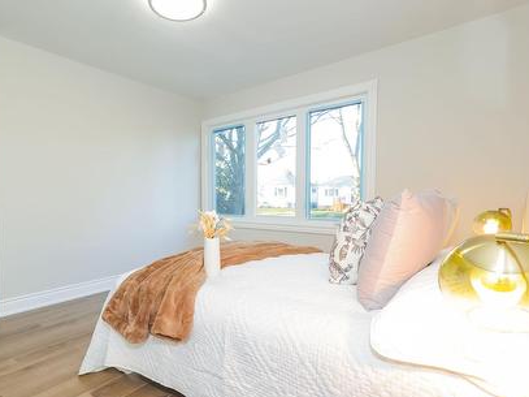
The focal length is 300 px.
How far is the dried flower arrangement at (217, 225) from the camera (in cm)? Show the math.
Edge pixels: (197, 225), (232, 226)
Physical size ≈ 19.1 cm
Apparent size = √((232 − 197)² + (226 − 225)²) = 35 px
Depth = focal length × physical size ÷ apparent size = 300 × 19.1 ÷ 35 = 163.7 cm
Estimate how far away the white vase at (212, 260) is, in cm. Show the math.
Edge pixels: (210, 238), (211, 277)
Physical size ≈ 21.4 cm
Apparent size = √((211 − 210)² + (277 − 238)²) = 39 px
Depth = focal length × physical size ÷ apparent size = 300 × 21.4 ÷ 39 = 164.6 cm
